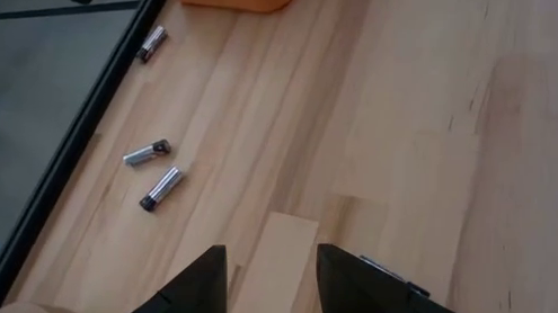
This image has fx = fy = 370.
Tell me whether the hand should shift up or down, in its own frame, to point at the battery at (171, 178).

down

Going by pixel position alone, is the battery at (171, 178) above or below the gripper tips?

above

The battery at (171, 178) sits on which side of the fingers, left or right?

left

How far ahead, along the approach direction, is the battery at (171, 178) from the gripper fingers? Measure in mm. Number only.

234

